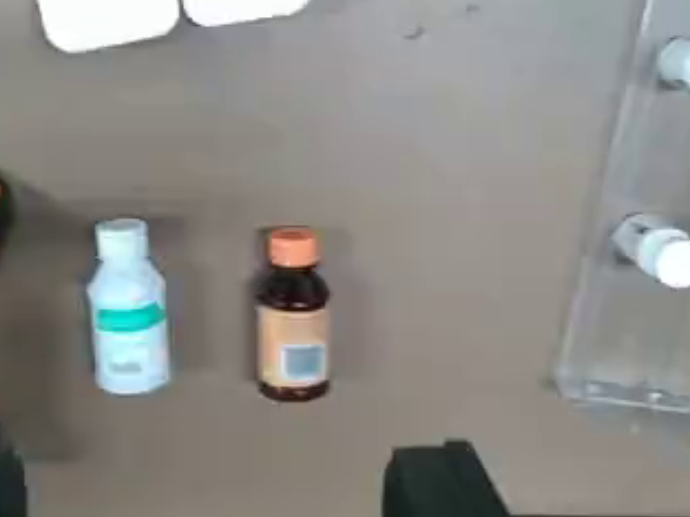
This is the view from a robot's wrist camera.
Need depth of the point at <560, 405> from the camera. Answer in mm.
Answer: Estimated at 577 mm.
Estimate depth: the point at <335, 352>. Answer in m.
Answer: I'd estimate 0.554 m.
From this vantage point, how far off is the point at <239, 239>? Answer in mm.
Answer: That's 525 mm.
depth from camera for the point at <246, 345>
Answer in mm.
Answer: Close to 548 mm.
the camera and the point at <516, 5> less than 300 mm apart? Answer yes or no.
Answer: No.
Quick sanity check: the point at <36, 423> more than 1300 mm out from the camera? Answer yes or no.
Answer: No.
